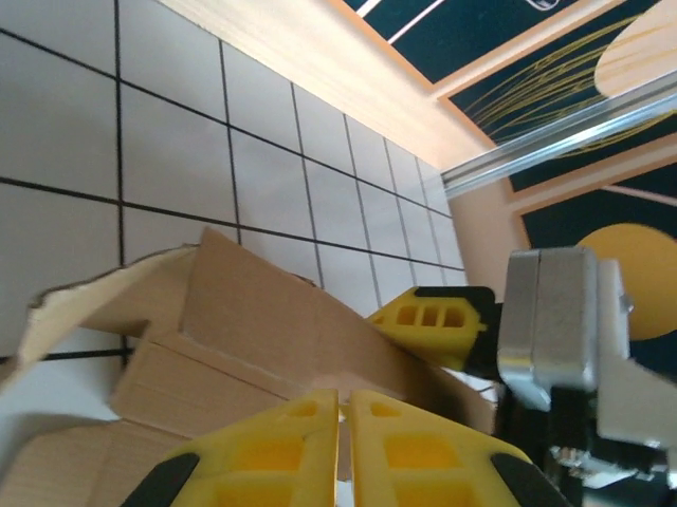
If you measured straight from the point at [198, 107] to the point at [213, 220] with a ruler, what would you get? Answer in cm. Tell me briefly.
The real-world distance between the point at [198, 107] and the point at [213, 220] is approximately 10.5 centimeters.
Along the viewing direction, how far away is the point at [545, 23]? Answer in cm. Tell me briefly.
The estimated depth of the point at [545, 23] from the camera is 46.3 centimeters.
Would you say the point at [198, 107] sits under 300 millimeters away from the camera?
No.
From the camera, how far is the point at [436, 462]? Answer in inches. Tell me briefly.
The depth of the point at [436, 462] is 2.8 inches.
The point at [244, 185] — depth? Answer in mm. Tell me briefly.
From the viewpoint of this photo, the point at [244, 185] is 381 millimeters away.
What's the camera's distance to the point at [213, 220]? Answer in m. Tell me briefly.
From the lens, the point at [213, 220] is about 0.341 meters away.
